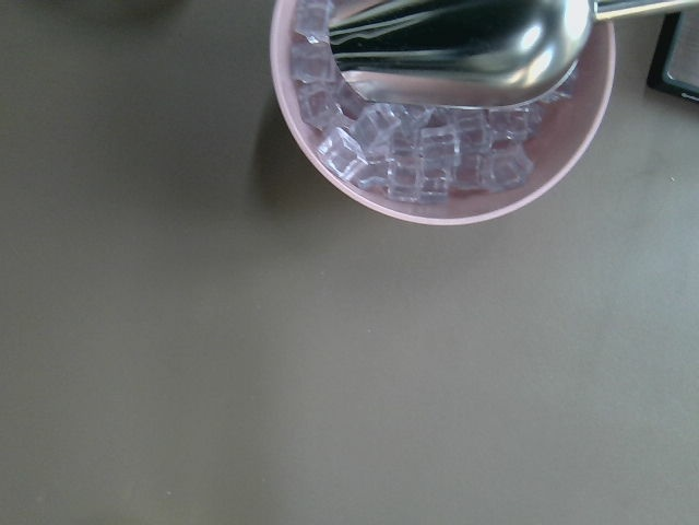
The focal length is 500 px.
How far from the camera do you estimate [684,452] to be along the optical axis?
417mm

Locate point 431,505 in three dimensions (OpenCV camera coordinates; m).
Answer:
(0.065, 0.195, 0.403)

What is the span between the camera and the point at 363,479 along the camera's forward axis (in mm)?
398

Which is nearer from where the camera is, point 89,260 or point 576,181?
point 89,260

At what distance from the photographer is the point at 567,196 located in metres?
0.40

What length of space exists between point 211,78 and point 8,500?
1.157ft

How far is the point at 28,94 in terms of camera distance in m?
0.37

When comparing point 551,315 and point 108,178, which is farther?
point 551,315

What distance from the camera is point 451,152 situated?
13.58 inches

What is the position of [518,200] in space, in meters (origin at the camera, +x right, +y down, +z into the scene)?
(0.101, -0.036, 0.304)

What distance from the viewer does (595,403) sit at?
41.0 cm

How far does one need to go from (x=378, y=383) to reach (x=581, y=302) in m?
0.17

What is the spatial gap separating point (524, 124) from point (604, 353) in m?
0.20

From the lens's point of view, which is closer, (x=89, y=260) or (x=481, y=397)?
(x=89, y=260)

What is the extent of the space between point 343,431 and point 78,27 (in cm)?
36.1

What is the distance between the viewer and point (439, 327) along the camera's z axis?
0.40 metres

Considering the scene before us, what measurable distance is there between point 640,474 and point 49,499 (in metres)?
0.47

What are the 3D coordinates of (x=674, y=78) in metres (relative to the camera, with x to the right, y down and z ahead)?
(0.257, -0.145, 0.400)

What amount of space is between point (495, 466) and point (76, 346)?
338mm

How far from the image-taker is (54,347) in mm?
376

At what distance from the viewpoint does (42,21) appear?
36.5 centimetres
